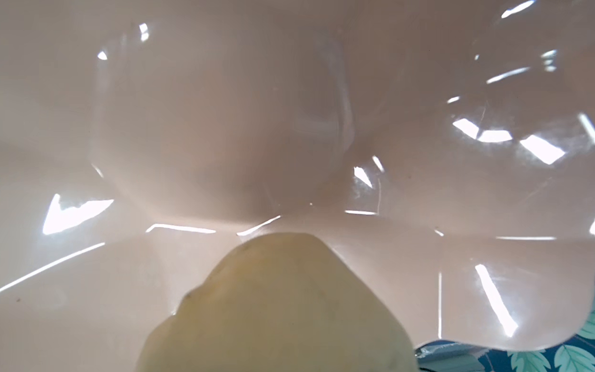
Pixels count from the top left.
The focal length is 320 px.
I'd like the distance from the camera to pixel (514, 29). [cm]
8.4 centimeters

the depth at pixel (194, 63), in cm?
7.2 centimeters

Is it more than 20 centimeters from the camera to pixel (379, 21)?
no

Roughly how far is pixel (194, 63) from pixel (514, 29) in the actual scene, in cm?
7.7 centimeters

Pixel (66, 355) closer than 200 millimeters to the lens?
yes

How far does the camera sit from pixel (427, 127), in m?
0.103 meters

